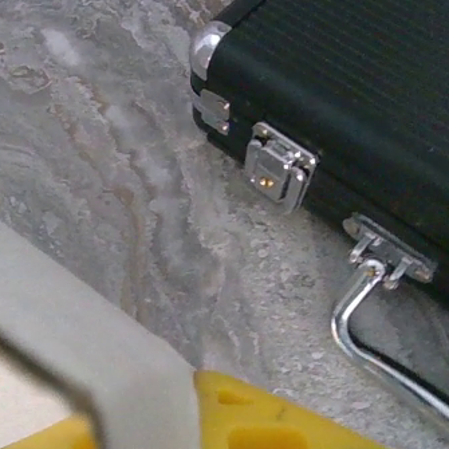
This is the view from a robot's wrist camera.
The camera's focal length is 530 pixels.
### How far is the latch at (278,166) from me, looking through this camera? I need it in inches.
7.5 in

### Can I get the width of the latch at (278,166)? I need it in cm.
2.7 cm

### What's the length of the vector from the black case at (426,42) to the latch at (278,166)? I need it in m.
0.069 m

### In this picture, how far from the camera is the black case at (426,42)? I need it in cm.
18.5 cm

